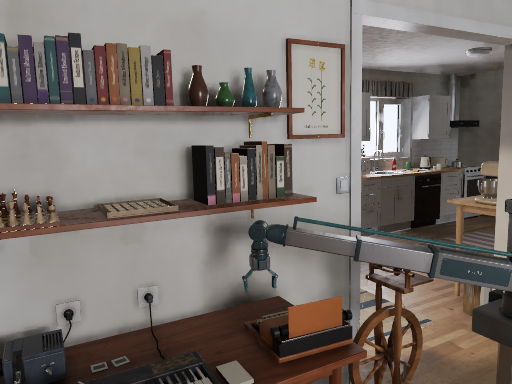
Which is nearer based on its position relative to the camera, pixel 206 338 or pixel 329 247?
pixel 329 247

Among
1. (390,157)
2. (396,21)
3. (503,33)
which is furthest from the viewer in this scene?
(390,157)

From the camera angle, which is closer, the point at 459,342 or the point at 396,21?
the point at 396,21

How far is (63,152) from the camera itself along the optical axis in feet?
4.826

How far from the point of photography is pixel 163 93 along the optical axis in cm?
144.3

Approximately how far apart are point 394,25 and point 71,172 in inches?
73.54

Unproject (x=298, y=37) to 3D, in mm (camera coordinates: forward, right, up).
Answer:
(1896, 200, 727)

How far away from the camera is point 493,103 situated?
6.958 meters

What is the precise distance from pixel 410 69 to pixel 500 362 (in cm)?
585.2

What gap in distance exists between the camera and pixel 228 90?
5.301 feet

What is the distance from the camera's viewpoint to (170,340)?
60.67 inches

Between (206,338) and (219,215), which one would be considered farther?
(219,215)

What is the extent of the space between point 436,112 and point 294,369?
6449 millimetres

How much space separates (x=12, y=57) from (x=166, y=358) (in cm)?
109.2

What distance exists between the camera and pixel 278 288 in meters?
1.988

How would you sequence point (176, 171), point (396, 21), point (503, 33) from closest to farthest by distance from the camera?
point (176, 171), point (396, 21), point (503, 33)

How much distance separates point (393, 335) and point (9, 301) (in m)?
1.499

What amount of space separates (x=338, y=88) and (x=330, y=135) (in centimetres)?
24.1

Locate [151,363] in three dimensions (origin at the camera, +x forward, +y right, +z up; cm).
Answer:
(127.1, -33.0, -54.1)

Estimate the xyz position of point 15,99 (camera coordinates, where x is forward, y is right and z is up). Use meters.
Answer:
(1.225, -0.731, 0.281)

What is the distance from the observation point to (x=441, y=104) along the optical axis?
679.6cm

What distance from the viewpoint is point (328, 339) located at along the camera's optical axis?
142.9 cm

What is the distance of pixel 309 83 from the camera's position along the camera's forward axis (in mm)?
1939
